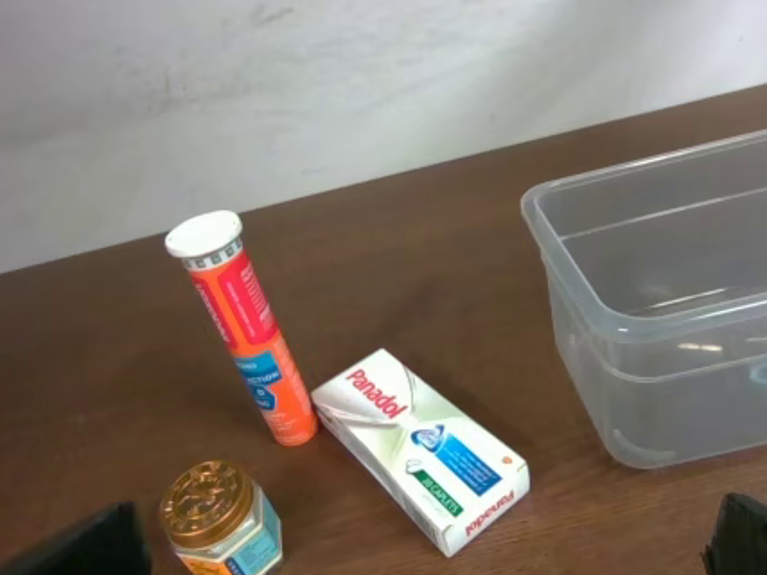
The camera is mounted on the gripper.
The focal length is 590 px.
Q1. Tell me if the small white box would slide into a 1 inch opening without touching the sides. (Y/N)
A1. N

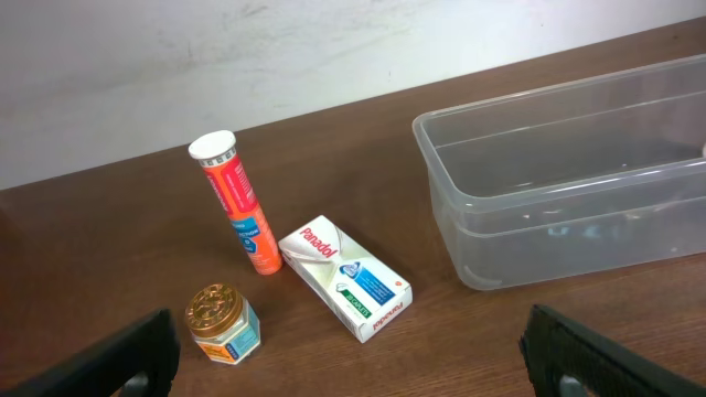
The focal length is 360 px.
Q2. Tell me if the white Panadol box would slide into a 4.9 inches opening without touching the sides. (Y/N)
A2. Y

